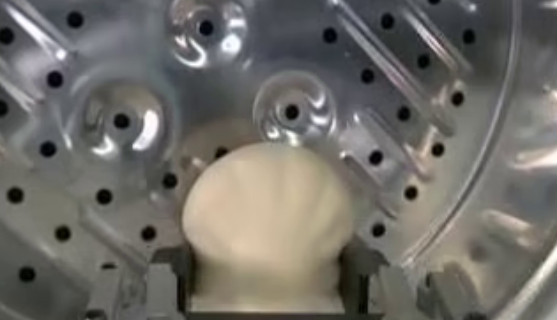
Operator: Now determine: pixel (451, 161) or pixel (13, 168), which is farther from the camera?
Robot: pixel (451, 161)
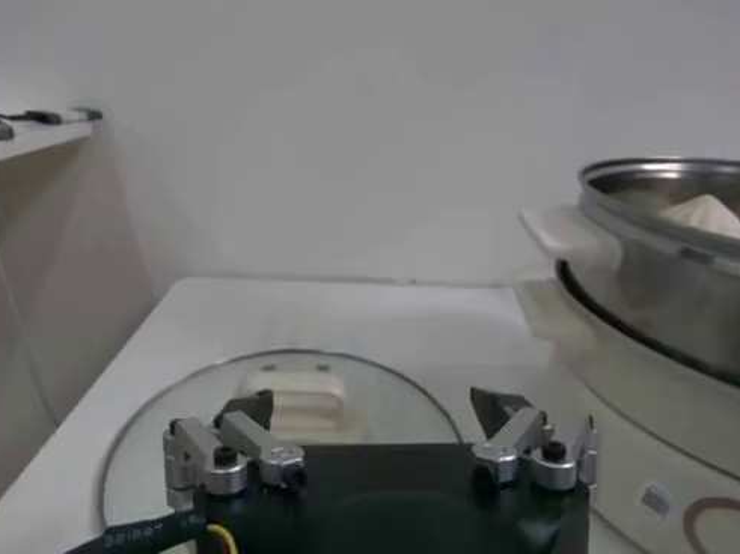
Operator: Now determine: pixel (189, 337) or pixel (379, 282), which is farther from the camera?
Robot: pixel (379, 282)
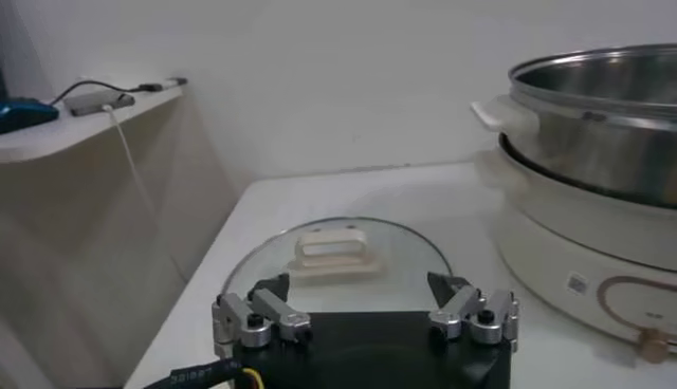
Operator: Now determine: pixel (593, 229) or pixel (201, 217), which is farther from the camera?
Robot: pixel (201, 217)
